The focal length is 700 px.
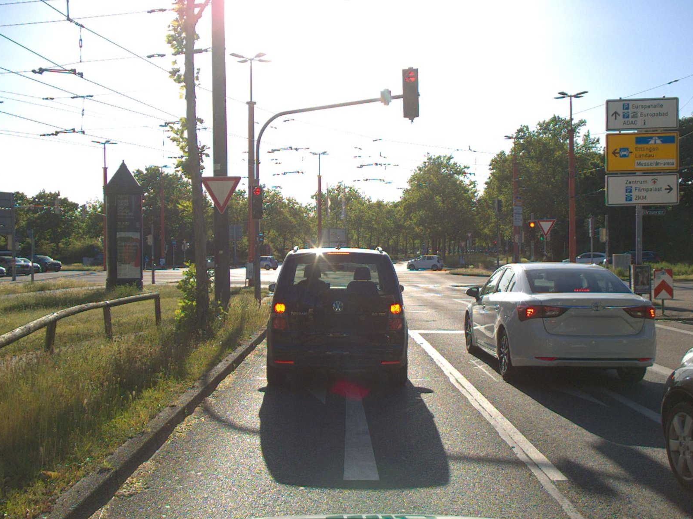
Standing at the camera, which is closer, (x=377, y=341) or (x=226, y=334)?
(x=377, y=341)

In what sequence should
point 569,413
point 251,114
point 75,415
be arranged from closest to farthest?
point 75,415 → point 569,413 → point 251,114

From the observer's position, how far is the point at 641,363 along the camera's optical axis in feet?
26.7

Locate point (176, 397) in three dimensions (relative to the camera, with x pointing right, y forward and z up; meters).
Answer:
(-1.69, 6.96, -1.31)

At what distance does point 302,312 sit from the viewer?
7985 millimetres

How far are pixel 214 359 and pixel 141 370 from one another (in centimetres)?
182

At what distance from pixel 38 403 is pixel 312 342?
10.5ft

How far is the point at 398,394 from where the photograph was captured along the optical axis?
310 inches

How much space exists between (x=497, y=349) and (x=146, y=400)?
511cm

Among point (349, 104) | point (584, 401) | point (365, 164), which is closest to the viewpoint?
point (584, 401)

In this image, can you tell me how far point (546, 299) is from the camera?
8283 millimetres

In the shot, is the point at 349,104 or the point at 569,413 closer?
the point at 569,413

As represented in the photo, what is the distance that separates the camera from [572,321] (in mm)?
8217

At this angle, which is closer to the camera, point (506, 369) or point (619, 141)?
point (506, 369)

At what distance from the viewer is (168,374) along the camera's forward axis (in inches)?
318

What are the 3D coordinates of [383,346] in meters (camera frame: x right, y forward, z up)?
(0.42, 7.93, -0.94)

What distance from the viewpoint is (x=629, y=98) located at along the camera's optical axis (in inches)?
888

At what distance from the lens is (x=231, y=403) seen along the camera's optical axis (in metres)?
7.52

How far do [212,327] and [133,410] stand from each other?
20.2ft

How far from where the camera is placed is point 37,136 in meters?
22.3

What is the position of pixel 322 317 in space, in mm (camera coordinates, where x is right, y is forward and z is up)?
(-269, 8049, -638)

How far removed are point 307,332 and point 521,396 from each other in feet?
8.19

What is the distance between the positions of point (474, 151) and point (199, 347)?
2671 centimetres
